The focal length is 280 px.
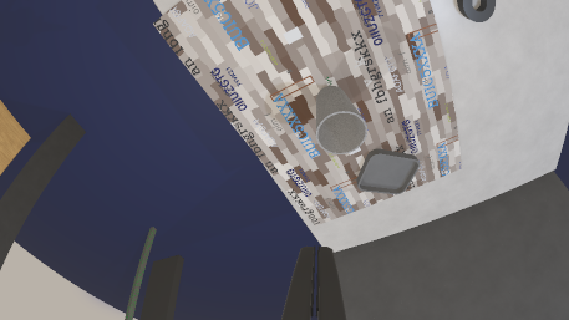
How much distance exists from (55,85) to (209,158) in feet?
3.80

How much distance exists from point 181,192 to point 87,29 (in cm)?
124.5

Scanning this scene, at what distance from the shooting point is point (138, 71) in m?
1.30

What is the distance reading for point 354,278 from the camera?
0.73 metres

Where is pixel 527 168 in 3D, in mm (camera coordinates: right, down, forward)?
(698, 8, 579)

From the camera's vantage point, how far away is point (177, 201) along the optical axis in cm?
192.5

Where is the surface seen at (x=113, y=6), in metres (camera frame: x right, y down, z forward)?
(-0.857, -0.775, 1.057)

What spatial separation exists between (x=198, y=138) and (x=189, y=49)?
4.026ft

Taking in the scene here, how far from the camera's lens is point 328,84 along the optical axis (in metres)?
0.46

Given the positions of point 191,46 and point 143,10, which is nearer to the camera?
point 191,46

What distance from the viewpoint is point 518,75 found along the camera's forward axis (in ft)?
1.36

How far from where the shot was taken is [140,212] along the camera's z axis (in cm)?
201.0

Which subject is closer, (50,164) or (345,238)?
(345,238)

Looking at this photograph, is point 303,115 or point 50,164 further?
point 50,164

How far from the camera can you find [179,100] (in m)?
1.42

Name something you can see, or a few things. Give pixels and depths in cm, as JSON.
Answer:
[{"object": "cup", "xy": [340, 126], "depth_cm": 45.3}, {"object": "tray", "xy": [387, 172], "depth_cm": 58.1}]

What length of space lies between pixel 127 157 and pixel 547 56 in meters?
2.07

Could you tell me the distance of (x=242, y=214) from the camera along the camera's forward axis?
2024 millimetres
